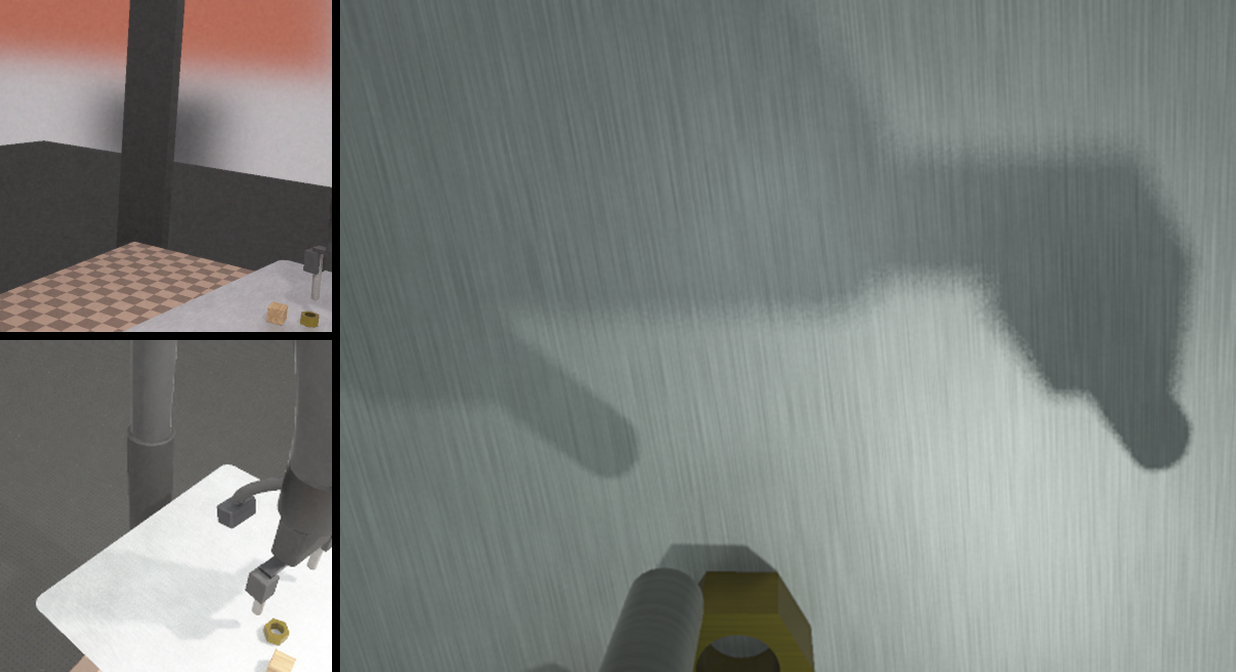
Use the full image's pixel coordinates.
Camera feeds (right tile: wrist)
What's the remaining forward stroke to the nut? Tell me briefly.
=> Estimated 0.014 meters.
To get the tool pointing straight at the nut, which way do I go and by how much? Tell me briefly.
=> Roughly 0.039 meters to the left and 0.014 meters down.
